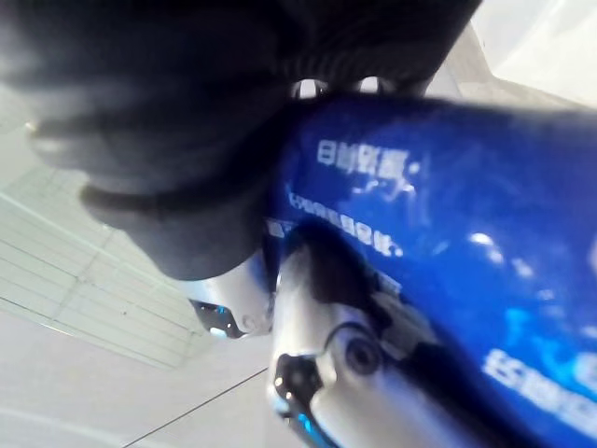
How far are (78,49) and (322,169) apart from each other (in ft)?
0.152

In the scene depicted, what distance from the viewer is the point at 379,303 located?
6.5cm

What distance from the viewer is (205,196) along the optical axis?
6.5 cm

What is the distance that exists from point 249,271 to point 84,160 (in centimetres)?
5.0

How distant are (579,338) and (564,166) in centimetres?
2.4

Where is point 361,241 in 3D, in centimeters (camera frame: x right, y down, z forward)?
(1.6, 0.2, 6.3)

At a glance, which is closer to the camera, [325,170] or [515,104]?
[325,170]

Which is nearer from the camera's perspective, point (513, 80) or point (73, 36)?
point (73, 36)

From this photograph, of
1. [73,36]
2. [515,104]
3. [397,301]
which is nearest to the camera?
[73,36]

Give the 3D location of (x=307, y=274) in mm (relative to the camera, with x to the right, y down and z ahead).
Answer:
(4, 10, 66)

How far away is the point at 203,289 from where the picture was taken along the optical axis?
0.088 metres

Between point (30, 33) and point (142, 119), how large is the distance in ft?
0.056

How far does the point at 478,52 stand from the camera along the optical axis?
267 millimetres

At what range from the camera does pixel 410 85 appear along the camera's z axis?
0.223 ft

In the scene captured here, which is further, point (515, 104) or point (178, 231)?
point (515, 104)

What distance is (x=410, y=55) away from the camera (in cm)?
6.1

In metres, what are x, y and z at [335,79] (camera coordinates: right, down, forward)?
(0.010, -0.035, 0.064)

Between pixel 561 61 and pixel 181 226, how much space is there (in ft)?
0.931

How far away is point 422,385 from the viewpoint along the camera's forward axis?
0.056 m

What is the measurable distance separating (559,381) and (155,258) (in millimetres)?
87

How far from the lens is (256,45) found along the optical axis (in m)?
0.049

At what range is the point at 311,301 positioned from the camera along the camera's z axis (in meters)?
0.061

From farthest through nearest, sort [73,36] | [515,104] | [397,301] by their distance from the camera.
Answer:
[515,104] → [397,301] → [73,36]
